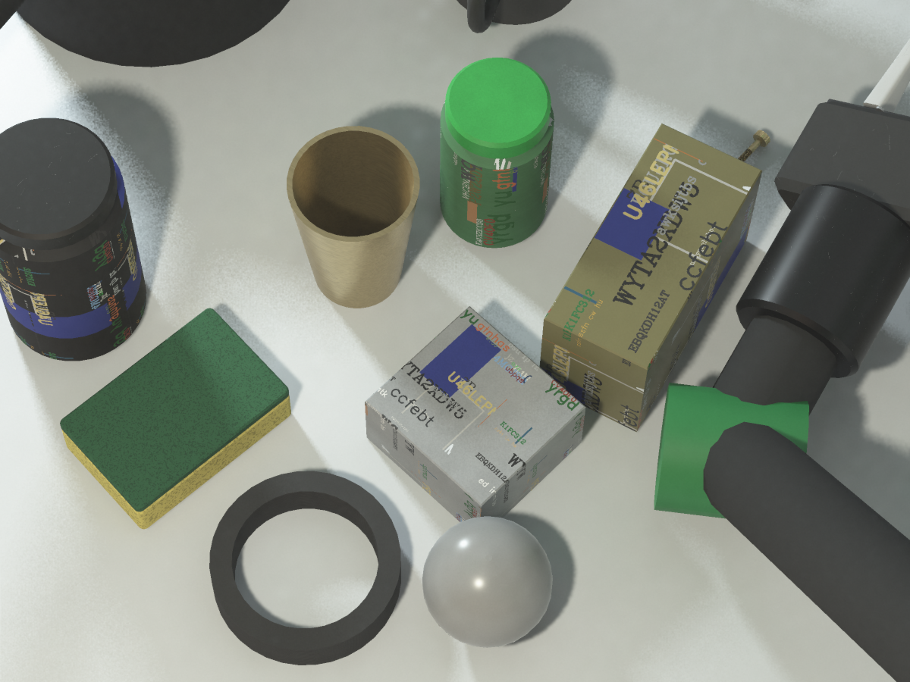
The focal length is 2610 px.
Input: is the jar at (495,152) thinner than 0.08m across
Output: Yes.
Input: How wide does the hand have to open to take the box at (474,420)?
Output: About 0.09m.
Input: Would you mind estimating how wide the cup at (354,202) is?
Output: About 0.06m.
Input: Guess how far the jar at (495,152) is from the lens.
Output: About 1.36m.
